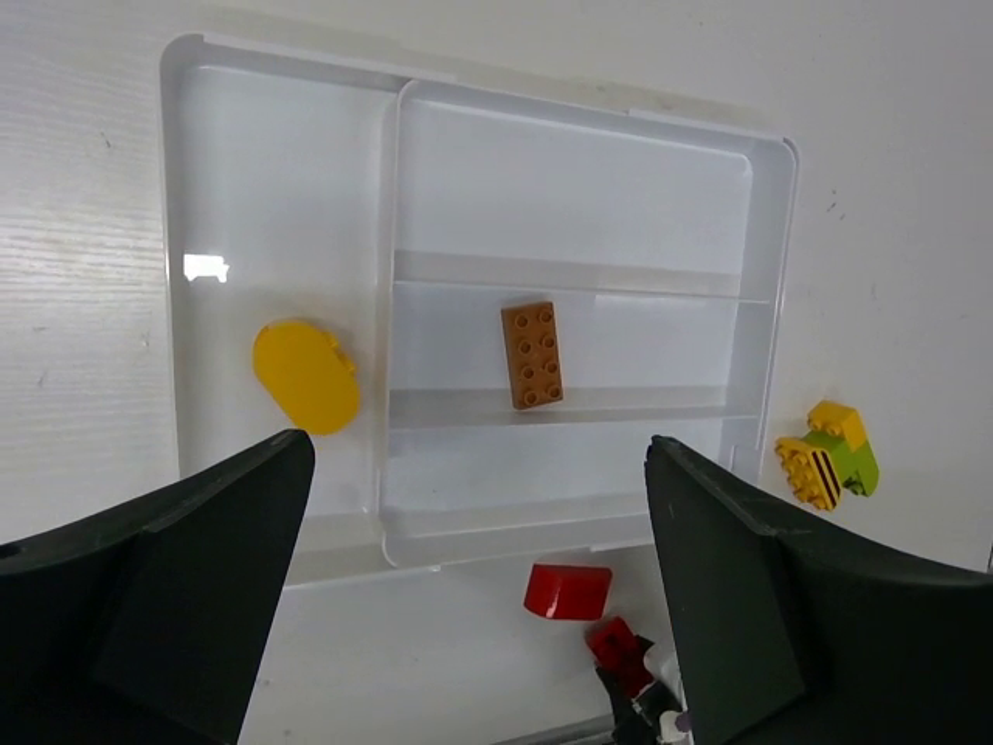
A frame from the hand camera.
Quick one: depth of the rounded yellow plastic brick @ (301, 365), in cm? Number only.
30.8
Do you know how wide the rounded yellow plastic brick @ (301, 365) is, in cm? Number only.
4.1
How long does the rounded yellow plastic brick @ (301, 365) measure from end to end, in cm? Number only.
6.3
